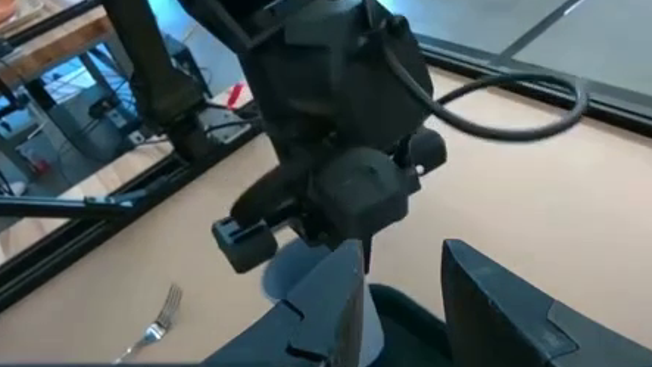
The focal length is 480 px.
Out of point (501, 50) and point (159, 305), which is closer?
point (159, 305)

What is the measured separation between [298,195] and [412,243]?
24.7 centimetres

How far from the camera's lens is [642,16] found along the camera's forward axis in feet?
7.109

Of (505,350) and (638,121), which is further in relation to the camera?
(638,121)

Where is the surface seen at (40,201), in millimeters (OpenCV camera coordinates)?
(-367, 23, 652)

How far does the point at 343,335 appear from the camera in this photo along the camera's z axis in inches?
2.77

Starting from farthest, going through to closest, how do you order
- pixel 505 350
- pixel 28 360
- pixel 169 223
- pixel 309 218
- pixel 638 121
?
pixel 169 223 > pixel 28 360 > pixel 638 121 > pixel 309 218 > pixel 505 350

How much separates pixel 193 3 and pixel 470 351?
247 millimetres

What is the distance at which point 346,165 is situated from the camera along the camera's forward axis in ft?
0.920

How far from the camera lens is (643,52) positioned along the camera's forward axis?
6.521ft

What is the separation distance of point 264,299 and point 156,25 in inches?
13.42

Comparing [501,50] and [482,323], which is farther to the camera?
[501,50]

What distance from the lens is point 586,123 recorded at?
57.5 cm

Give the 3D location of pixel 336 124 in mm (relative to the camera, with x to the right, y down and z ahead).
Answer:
(6, -33, 271)

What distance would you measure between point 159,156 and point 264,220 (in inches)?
21.28

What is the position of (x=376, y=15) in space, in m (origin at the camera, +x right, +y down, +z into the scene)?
(0.026, -0.085, 0.242)

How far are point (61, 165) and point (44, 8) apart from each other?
3.175 feet

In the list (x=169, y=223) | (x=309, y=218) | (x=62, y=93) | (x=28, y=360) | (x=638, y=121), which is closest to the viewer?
(x=309, y=218)

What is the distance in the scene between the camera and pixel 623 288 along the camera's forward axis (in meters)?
0.416

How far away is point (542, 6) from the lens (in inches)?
98.56

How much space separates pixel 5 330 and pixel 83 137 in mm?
2145

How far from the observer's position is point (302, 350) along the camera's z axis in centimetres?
6.1

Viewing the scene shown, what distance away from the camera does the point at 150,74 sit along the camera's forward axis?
61.4 centimetres
